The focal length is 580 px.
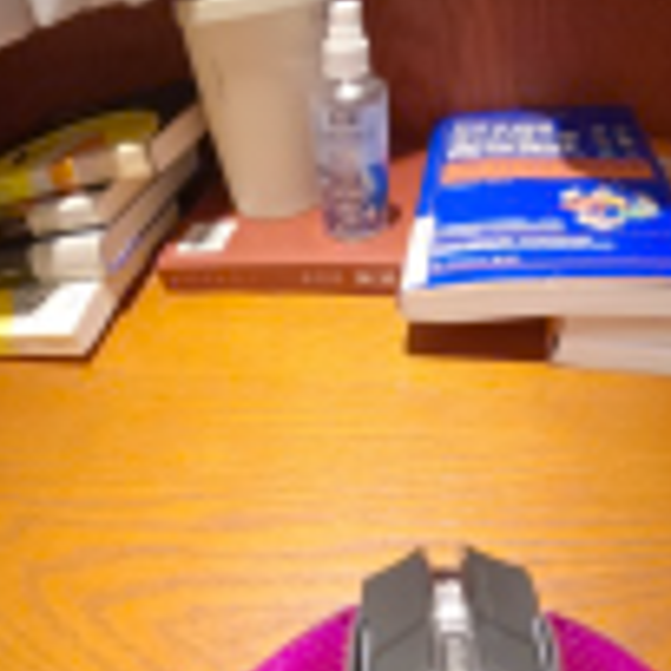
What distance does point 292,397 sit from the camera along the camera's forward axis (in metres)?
0.283

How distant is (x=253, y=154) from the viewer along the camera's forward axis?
1.091 ft

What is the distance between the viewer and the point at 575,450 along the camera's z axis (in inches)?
9.36

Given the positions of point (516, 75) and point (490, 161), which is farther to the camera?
point (516, 75)

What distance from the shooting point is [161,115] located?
0.348 metres

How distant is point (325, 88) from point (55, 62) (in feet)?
1.061

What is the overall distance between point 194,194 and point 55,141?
0.401 feet

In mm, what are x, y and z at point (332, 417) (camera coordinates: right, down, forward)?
(-2, 38, 271)

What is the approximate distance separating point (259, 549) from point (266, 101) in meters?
0.232

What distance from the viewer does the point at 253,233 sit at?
353 mm

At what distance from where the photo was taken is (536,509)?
219mm

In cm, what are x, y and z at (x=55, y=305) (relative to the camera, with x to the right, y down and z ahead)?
(-17.6, -2.2, 32.8)

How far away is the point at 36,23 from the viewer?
0.248 meters

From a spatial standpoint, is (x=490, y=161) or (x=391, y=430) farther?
(x=490, y=161)

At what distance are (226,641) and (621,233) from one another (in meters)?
0.256

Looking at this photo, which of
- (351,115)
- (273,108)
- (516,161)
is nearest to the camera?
(351,115)

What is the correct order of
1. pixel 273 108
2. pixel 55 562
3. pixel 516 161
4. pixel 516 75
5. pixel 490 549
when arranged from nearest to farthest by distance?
pixel 490 549 < pixel 55 562 < pixel 273 108 < pixel 516 161 < pixel 516 75

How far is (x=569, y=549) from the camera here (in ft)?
0.667

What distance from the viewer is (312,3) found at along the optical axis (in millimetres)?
269

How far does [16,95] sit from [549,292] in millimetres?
517

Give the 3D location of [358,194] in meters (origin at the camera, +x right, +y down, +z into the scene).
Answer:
(0.011, -0.078, 0.310)

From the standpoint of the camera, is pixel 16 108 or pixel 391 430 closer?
pixel 391 430

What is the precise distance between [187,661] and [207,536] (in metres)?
0.056
